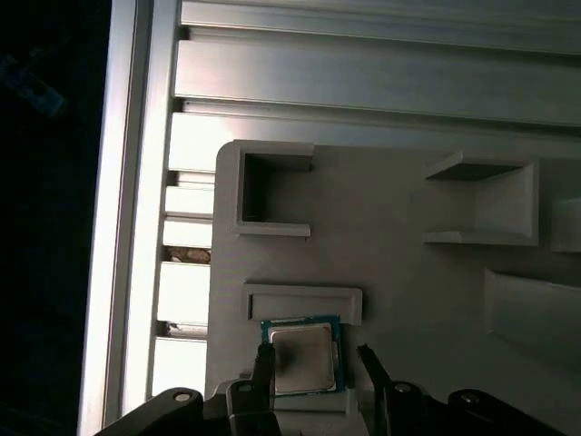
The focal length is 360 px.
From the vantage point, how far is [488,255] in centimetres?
18.4

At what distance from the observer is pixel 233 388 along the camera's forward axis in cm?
10.9

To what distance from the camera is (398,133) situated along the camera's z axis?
0.633ft

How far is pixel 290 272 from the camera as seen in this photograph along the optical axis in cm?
18.2

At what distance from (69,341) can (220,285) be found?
1.074m

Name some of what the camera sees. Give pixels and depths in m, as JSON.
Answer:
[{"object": "grey holder tray", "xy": [389, 244], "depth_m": 0.183}, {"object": "slatted metal worktop", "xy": [363, 81], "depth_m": 0.194}, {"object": "cpu", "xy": [300, 356], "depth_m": 0.167}]

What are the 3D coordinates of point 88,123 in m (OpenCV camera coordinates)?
(-0.578, -0.294, 1.029)

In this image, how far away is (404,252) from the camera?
0.601 feet

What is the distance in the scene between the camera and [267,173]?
0.182 m

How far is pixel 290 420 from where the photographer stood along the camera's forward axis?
0.593 ft

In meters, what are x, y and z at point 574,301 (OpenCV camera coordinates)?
(0.105, 0.028, 0.130)

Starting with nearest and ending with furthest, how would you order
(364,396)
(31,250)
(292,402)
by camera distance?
1. (364,396)
2. (292,402)
3. (31,250)

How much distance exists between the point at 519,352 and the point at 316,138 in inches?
6.03

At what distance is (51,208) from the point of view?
1023 millimetres

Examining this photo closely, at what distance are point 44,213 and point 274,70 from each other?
42.66 inches

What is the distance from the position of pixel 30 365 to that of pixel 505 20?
1305 mm

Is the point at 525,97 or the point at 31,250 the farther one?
the point at 31,250
